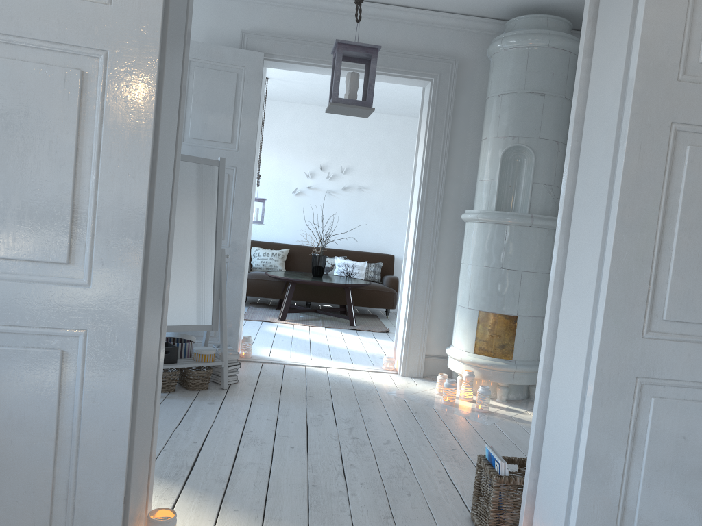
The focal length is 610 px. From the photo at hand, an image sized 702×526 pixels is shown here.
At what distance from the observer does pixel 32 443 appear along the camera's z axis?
62.3 inches

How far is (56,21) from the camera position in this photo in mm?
1506

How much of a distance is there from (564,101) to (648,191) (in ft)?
9.32

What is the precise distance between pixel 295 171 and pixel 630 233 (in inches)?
284

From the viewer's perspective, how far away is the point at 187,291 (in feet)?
12.7

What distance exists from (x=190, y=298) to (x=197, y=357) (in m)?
0.38

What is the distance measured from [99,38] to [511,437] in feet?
9.77

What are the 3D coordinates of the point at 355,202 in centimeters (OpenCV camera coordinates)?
(6, -103, 871)

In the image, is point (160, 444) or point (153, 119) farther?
point (160, 444)

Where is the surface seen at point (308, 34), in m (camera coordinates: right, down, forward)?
(-0.32, -1.82, 4.61)

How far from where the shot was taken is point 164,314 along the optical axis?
195 cm

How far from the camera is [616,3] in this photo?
1.83 m

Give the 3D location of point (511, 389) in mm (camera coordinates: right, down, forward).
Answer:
(1155, 832, 4388)

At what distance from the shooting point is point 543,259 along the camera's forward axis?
4.26m

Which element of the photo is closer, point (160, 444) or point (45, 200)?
point (45, 200)

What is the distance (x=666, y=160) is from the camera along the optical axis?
1.69 m

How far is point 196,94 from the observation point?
4.42 metres

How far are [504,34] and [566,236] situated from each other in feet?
9.12

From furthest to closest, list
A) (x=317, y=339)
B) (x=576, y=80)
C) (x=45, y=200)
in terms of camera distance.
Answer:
(x=317, y=339), (x=576, y=80), (x=45, y=200)

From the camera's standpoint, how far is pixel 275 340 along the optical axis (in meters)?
5.78

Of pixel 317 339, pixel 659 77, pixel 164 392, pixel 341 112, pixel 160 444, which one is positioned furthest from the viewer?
pixel 317 339

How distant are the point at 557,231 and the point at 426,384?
273 centimetres

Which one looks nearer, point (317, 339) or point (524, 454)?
point (524, 454)
